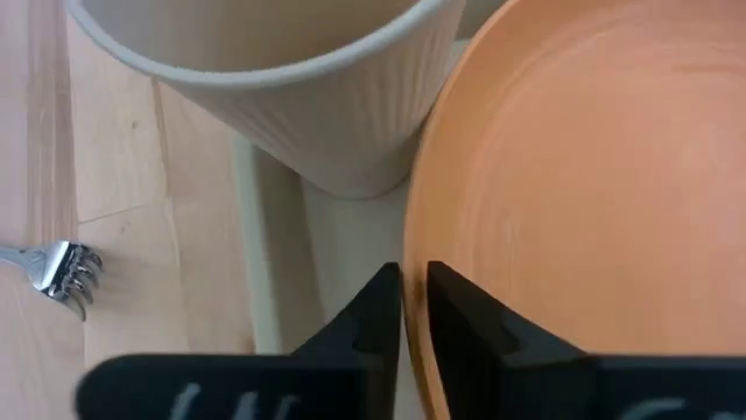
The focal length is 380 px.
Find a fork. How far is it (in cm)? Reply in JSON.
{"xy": [63, 266], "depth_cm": 16.2}
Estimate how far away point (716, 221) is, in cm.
13.6
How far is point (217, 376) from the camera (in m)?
0.035
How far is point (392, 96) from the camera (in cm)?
7.3
